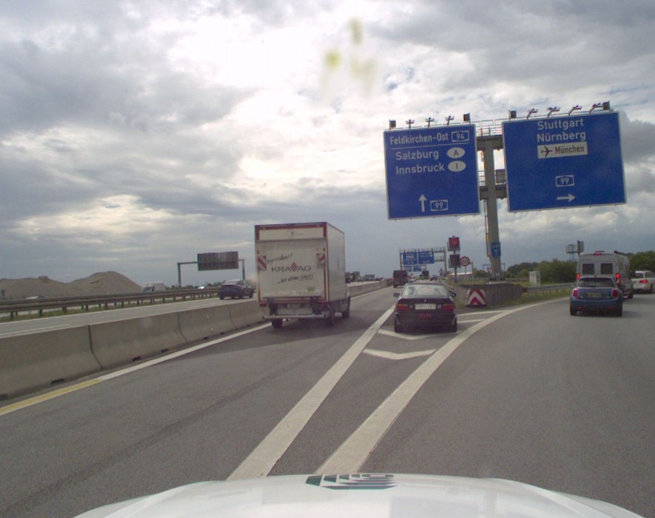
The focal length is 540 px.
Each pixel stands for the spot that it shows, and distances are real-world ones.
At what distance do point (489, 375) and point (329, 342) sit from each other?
520 cm

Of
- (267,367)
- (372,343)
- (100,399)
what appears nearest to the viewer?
(100,399)

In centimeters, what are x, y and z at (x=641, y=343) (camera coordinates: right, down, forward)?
(672, 177, 1124)

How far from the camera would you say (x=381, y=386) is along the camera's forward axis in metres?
7.46

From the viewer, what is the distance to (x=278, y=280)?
1527cm

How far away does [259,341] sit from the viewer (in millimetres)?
13139

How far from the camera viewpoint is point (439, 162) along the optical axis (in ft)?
111

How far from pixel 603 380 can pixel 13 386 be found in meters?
8.22

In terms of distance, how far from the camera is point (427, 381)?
7.57m

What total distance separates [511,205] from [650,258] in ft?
119

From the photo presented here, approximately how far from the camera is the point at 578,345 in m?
11.1

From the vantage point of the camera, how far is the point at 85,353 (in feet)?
30.9

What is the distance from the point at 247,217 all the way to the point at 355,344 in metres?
5.37

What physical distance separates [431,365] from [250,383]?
307cm

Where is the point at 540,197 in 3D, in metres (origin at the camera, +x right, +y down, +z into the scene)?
(13.13, -3.70, 32.70)

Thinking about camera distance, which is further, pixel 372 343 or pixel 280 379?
pixel 372 343

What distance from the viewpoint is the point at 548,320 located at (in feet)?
56.8

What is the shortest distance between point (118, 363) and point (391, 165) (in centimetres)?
2650

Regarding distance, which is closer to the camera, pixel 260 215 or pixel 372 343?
pixel 372 343

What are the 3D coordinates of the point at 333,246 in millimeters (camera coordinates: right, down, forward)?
(222, -369, 16825)

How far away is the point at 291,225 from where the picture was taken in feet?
50.0

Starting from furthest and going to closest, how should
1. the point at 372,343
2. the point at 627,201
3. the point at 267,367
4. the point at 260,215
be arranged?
the point at 627,201 > the point at 260,215 > the point at 372,343 > the point at 267,367

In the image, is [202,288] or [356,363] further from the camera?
[202,288]
